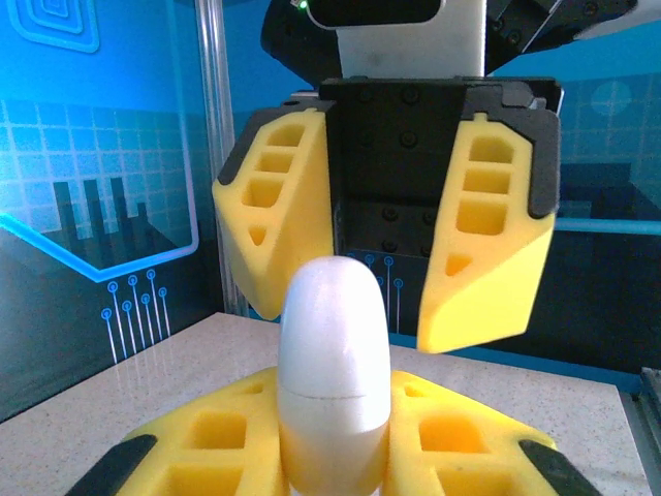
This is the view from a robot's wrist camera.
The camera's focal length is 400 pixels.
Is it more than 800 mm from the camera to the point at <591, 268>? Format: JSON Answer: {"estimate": false}
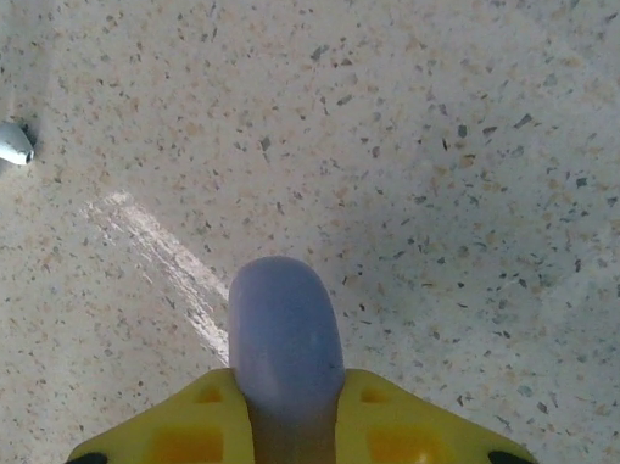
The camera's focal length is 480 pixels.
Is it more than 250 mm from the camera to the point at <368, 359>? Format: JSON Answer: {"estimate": false}
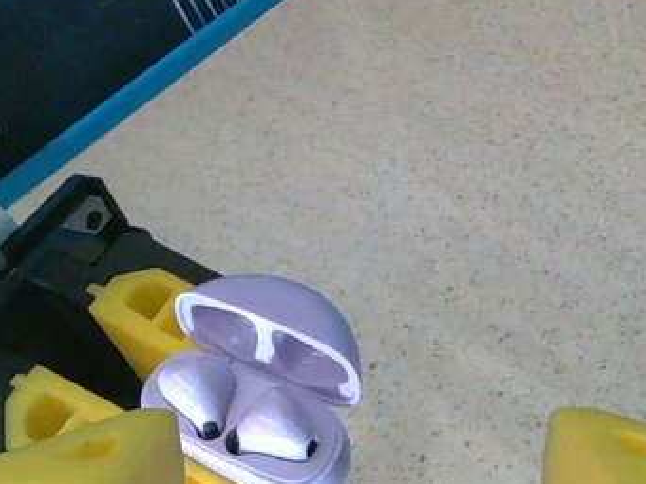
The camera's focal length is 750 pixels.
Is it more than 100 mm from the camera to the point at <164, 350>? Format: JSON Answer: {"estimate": true}
